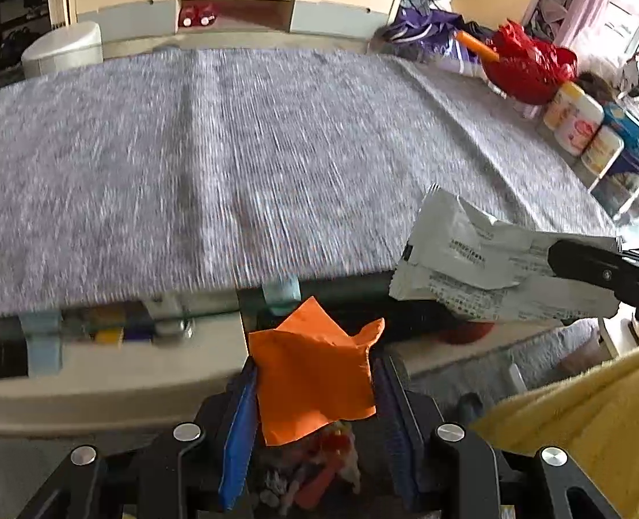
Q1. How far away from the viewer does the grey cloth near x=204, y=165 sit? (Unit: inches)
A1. 10.5

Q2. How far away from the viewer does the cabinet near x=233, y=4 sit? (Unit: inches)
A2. 54.1

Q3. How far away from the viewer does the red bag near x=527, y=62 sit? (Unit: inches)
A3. 19.0

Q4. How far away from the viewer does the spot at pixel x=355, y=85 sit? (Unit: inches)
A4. 16.3

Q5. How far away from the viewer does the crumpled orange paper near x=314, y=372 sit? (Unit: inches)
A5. 4.3

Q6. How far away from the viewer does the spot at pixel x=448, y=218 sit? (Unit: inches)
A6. 7.5

